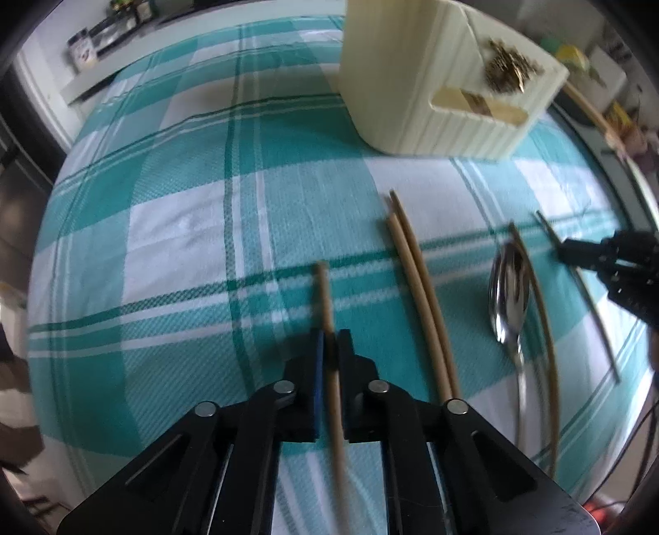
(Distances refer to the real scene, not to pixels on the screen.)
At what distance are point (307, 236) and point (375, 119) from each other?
9.7 centimetres

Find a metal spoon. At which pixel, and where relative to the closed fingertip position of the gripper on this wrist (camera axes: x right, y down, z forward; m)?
[508,296], offset (0.108, -0.020, -0.008)

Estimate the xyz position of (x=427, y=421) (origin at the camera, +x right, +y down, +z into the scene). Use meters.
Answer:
(0.033, 0.049, 0.068)

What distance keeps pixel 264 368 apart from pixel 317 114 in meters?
0.195

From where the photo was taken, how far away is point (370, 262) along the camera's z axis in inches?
5.57

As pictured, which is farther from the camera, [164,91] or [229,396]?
[164,91]

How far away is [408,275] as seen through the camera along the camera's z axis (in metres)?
0.138

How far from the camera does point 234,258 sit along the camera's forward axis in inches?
5.41

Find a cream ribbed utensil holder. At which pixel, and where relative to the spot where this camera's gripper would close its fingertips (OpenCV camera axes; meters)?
[445, 78], offset (0.070, -0.149, -0.025)

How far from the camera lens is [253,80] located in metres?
0.208

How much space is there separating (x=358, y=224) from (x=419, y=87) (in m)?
0.095

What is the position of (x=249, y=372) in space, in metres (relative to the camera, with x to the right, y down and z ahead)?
(-0.039, 0.050, 0.117)

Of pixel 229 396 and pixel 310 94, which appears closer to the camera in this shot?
pixel 229 396

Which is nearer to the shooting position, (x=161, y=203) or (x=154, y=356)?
(x=154, y=356)

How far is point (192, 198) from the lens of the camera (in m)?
0.150

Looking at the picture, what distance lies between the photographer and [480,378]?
0.121m

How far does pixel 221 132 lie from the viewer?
174 mm

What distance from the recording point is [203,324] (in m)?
0.123

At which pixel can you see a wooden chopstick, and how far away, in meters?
(325, 300), 0.133 meters

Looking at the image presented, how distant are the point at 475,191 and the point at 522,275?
80 mm
